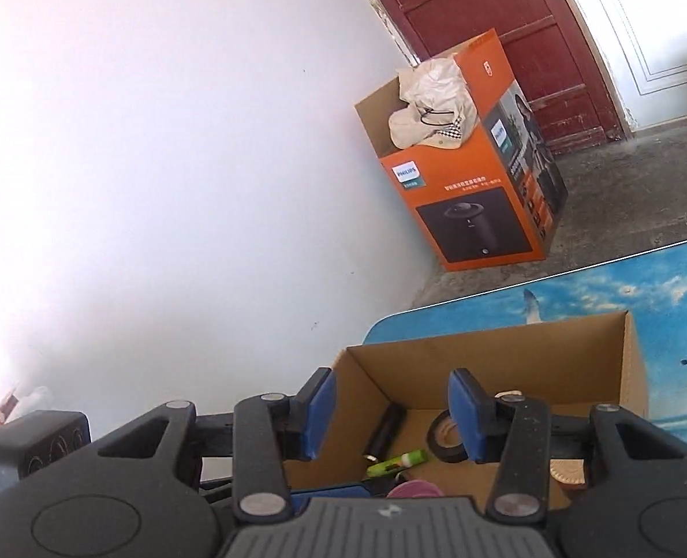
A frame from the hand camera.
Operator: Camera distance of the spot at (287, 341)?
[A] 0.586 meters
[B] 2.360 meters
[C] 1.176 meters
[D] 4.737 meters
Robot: C
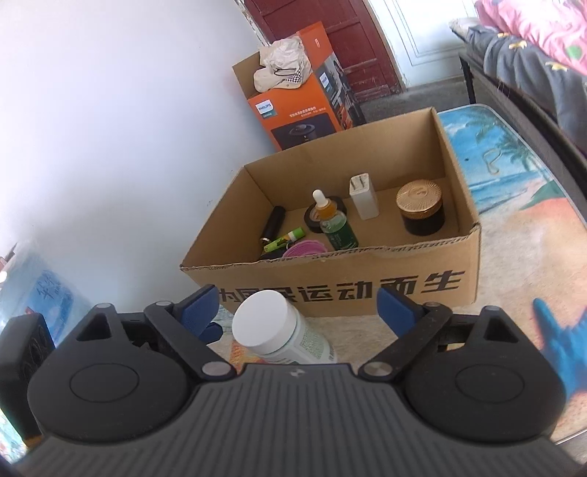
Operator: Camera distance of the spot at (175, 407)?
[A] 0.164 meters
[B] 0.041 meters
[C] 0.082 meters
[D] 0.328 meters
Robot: B
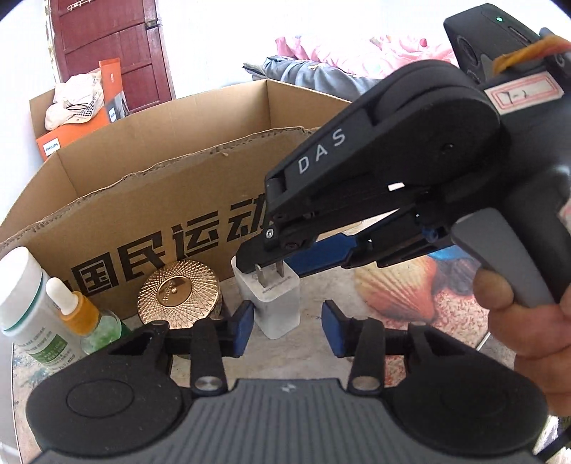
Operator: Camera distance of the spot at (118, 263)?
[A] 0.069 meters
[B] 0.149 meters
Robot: B
